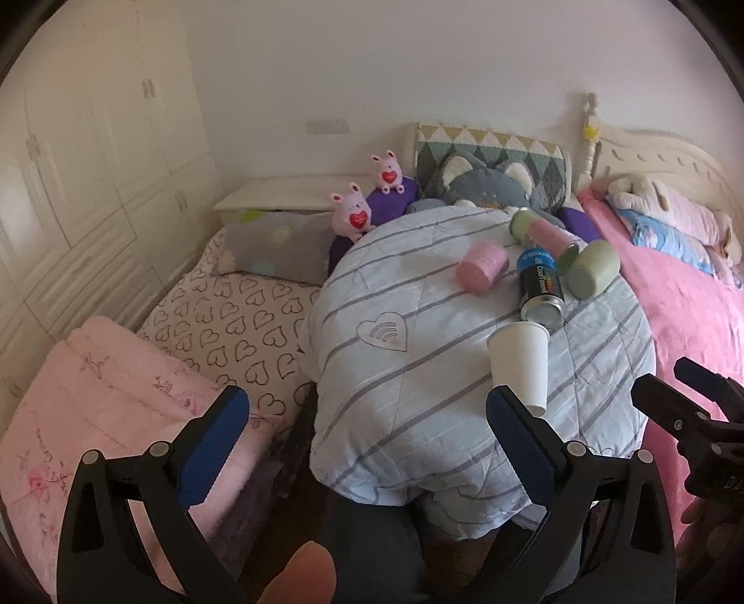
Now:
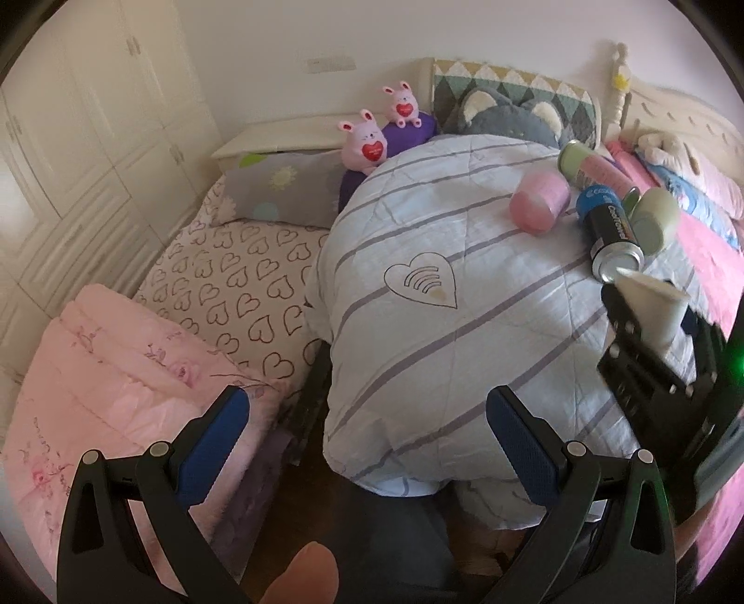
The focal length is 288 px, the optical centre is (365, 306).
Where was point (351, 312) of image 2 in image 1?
[333, 354]
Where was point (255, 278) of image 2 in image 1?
[252, 327]
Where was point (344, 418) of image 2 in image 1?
[326, 433]
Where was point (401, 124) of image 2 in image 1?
[386, 191]
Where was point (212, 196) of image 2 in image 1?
[213, 247]
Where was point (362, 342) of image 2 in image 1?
[340, 374]
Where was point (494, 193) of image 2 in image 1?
[449, 261]
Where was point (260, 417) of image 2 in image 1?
[256, 445]
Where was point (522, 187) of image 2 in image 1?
[466, 257]
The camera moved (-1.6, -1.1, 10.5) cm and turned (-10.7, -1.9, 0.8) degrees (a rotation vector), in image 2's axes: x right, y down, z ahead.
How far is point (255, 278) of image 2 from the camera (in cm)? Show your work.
Match in image 1: (252, 327)
Lens distortion: small
With the camera's turn undone = (252, 327) rotated by (10.7, 1.9, -0.8) degrees = (262, 275)
Parallax in x = 262 - 255 = 7 px, too small to triangulate
Estimated depth ≈ 88.8 cm
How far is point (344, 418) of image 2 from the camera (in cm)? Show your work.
Match in image 1: (326, 433)
Lens distortion: too large to triangulate
Estimated depth ≈ 26.5 cm
